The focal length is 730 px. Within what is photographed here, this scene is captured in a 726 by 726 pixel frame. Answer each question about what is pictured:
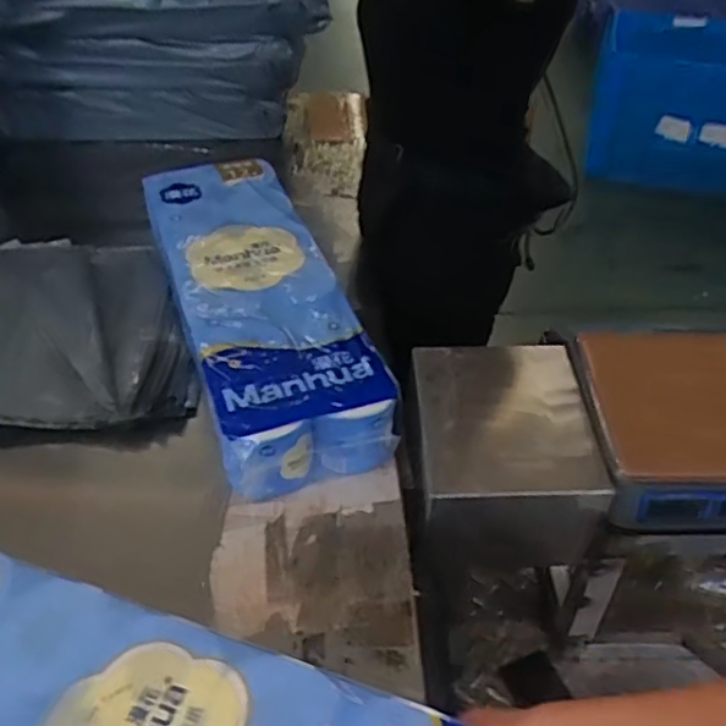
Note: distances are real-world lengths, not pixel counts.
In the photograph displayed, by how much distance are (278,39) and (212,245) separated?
0.50m

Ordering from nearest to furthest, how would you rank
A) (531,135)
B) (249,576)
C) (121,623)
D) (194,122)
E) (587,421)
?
(121,623), (249,576), (587,421), (531,135), (194,122)

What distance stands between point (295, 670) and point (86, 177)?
4.023ft

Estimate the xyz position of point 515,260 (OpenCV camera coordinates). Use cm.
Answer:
(24.6, -16.5, 118.7)

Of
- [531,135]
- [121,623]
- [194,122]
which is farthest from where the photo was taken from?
[194,122]

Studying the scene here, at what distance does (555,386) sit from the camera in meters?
0.92

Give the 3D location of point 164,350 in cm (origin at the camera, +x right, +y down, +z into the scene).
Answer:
(-27.7, -1.8, 102.3)

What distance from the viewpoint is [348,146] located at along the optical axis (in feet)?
4.89

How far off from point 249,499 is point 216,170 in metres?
0.59

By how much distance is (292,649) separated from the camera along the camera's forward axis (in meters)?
0.73

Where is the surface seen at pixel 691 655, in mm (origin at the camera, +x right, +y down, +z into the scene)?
(462, 412, 1033)

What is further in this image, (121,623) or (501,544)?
(501,544)

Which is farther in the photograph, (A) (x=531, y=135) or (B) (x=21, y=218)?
(B) (x=21, y=218)

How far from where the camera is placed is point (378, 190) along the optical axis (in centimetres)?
111.1

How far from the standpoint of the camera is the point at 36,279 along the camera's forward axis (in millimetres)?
1116

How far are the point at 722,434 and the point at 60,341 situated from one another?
0.85 meters

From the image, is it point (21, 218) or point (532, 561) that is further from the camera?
point (21, 218)

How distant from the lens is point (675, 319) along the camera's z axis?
266.8 cm

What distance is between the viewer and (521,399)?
0.92 metres

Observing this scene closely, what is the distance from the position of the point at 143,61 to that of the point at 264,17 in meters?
0.24

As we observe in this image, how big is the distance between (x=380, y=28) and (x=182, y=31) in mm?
476

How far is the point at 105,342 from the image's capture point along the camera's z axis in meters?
1.02

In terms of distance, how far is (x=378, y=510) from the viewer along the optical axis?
0.85 m
